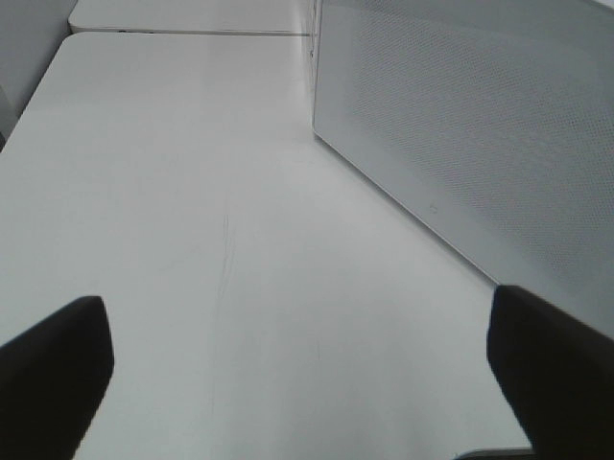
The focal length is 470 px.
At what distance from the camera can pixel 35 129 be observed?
0.549m

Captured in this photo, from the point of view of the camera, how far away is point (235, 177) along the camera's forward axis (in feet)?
1.638

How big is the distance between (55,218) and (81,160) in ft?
0.272

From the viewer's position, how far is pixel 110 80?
61.7 centimetres

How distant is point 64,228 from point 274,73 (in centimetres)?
32.7

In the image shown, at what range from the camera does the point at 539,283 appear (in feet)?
1.235

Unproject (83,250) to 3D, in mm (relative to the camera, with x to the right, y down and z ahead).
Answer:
(-201, 38, 434)

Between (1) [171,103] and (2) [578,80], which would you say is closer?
(2) [578,80]

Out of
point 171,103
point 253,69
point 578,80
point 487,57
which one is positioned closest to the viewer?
point 578,80

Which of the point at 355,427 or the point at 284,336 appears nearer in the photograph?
the point at 355,427

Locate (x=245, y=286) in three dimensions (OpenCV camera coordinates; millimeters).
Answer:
(-52, 67, 411)

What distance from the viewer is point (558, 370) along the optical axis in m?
0.094

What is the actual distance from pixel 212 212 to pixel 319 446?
236mm

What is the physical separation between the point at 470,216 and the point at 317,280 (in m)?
0.143

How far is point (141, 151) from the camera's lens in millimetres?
525

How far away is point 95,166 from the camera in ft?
1.672

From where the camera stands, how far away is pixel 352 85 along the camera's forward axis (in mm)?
459

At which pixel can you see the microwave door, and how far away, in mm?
(481,126), 357 mm
